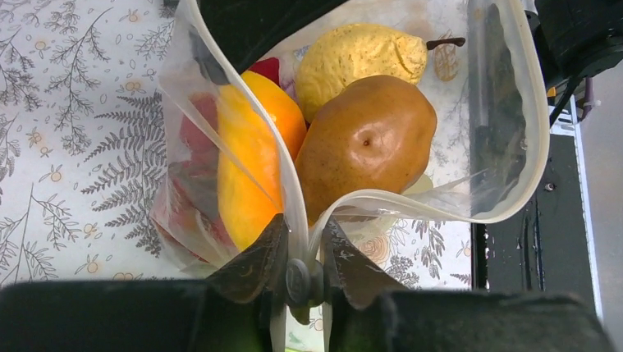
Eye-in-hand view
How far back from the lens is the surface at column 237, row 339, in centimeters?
approximately 5.0 centimeters
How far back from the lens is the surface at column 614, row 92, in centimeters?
approximately 44.3 centimeters
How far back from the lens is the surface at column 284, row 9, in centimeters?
approximately 12.5 centimeters
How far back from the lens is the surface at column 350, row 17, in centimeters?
approximately 40.7 centimeters
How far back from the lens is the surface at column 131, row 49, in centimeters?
approximately 35.3 centimeters
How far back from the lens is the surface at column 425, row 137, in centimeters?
approximately 17.2 centimeters
